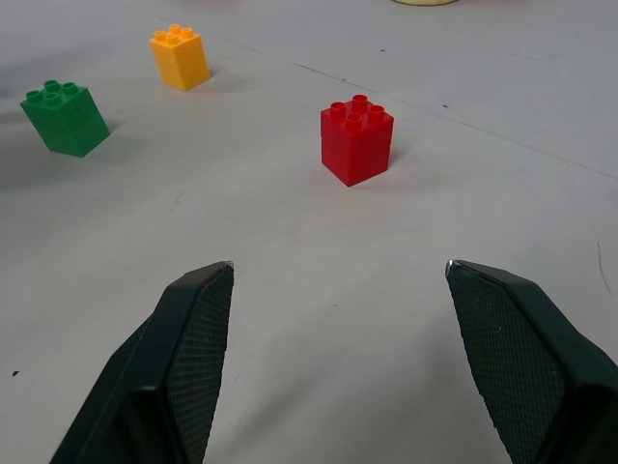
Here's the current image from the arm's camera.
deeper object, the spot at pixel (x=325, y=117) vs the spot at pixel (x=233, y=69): The spot at pixel (x=233, y=69)
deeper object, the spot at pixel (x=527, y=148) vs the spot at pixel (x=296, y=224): The spot at pixel (x=527, y=148)
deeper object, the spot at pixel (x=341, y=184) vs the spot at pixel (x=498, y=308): The spot at pixel (x=341, y=184)
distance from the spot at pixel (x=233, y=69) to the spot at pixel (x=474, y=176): 23.9 cm
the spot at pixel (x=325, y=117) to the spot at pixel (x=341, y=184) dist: 3.9 cm
